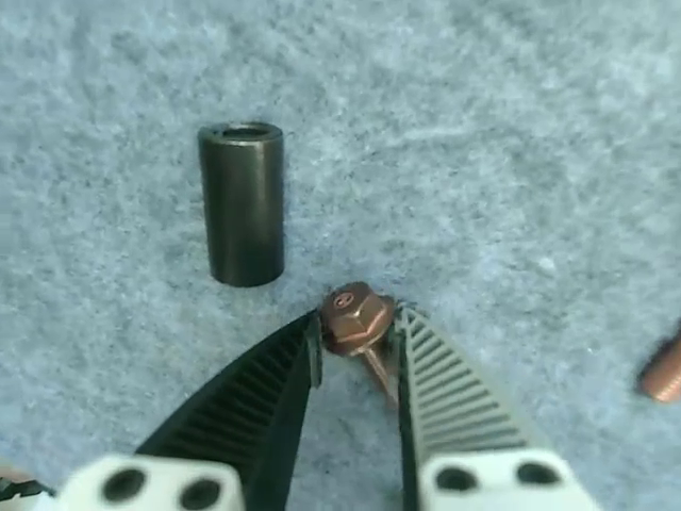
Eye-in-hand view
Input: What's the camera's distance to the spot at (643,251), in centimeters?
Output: approx. 11.1 cm
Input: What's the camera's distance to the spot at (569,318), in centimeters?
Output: approx. 12.1 cm
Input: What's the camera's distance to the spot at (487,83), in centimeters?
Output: approx. 9.8 cm
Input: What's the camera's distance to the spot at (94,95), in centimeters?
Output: approx. 10.8 cm
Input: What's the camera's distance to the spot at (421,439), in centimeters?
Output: approx. 8.1 cm
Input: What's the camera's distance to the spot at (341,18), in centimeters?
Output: approx. 9.6 cm
